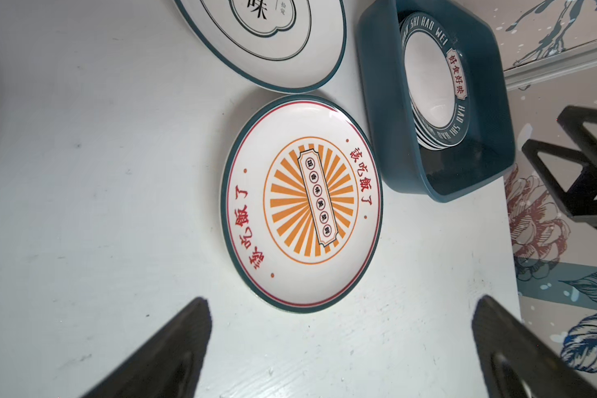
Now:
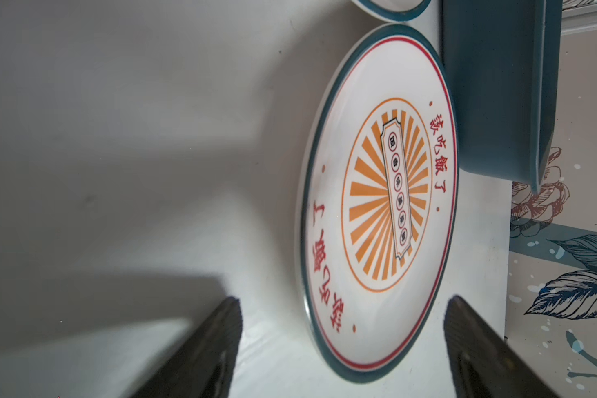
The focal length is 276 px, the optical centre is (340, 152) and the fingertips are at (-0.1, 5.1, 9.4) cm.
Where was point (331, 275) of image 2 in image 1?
[253, 234]
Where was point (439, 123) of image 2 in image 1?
[358, 154]
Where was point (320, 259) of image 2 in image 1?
[242, 221]
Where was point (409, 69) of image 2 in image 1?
[319, 119]
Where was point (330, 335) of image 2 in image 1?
[247, 265]
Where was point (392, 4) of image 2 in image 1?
[293, 84]
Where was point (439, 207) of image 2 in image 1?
[366, 215]
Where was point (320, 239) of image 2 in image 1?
[243, 209]
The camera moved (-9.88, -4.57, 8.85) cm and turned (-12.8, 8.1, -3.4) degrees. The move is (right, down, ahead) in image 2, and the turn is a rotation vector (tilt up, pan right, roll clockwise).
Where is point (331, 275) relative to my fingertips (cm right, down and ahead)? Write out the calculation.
Same point in image 1: (253, 234)
Lens distortion: small
Without the rotation = (253, 234) rotated by (12.8, -8.1, 3.4) degrees = (209, 166)
Shift in x = 209 - 331 = -122 px
Pixels from centre = 209 - 340 = -131 px
Depth = (focal length * move right - pixels from centre * move ahead) / shift = (276 * (-9.88) - (-131) * 8.85) / (-122) = (-2726.88 - (-1159.35)) / (-122) = -1567.53 / (-122) = 12.8 cm
Right of the camera: about -0.4 cm
Down from the camera: about 5.4 cm
Offset = (right, down, depth) - fingertips = (-0.4, 5.4, 12.8) - (-0.1, 5.1, 9.4) = (-0.3, 0.3, 3.4) cm
Is that point where the fingertips would close? no
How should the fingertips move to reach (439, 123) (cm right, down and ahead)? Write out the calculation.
Same point in image 1: (358, 154)
Lens distortion: small
Without the rotation = (358, 154) rotated by (12.8, -8.1, 3.4) degrees = (320, 91)
Shift in x = 320 - 439 = -119 px
Pixels from centre = 320 - 340 = -20 px
Depth = (focal length * move right - pixels from centre * move ahead) / shift = (276 * (-9.88) - (-20) * 8.85) / (-119) = (-2726.88 - (-177)) / (-119) = -2549.88 / (-119) = 21.4 cm
Right of the camera: about 7.7 cm
Down from the camera: about -2.1 cm
Offset = (right, down, depth) - fingertips = (7.7, -2.1, 21.4) - (-0.1, 5.1, 9.4) = (7.8, -7.2, 12.0) cm
Is that point where the fingertips would close? no
